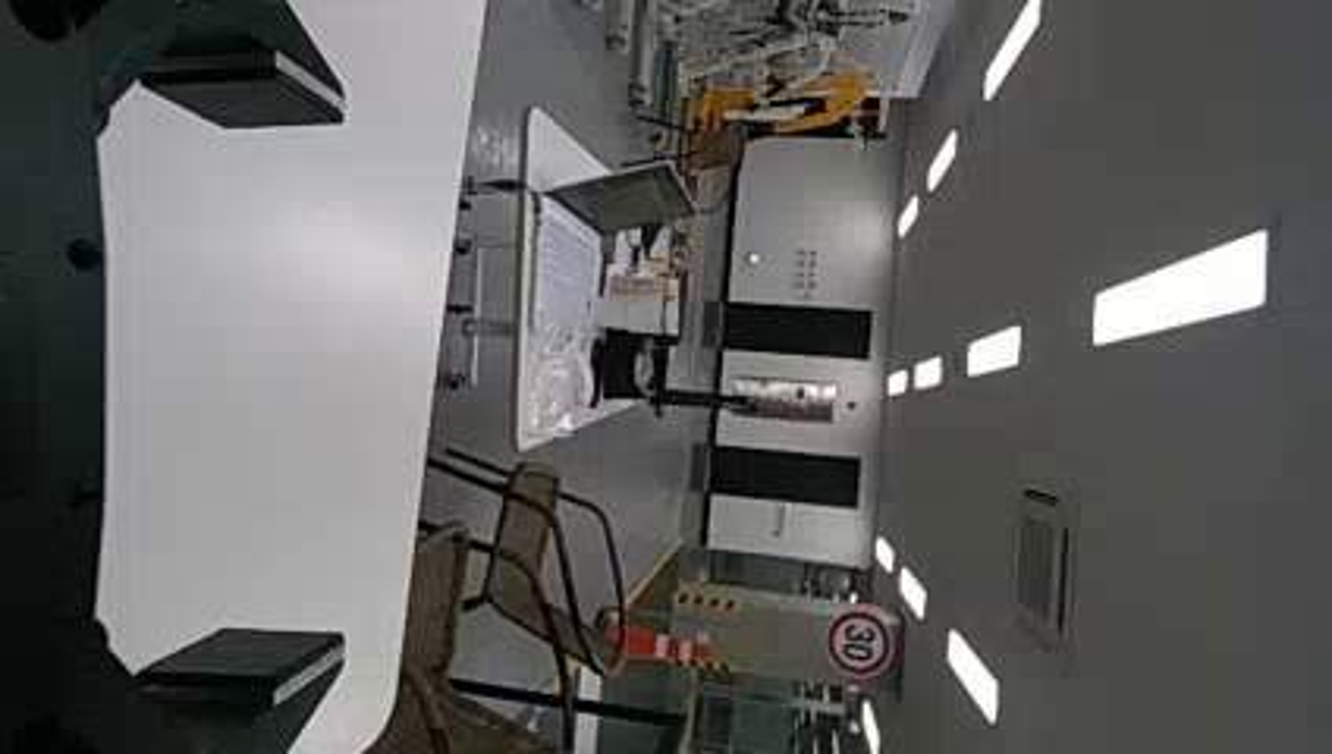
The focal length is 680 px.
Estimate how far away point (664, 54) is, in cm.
498.6
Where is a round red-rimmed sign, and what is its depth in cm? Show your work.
Position in the image: (862, 642)
Edges: (827, 644), (893, 644)
Span in the image = 893 - 827 = 66 px
Real span ~ 43.3 cm
Distance from the camera = focal length * real span / span in the image = 680 * 43.3 / 66 = 446.1 cm
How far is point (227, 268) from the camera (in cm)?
42.8
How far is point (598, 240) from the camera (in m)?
1.51
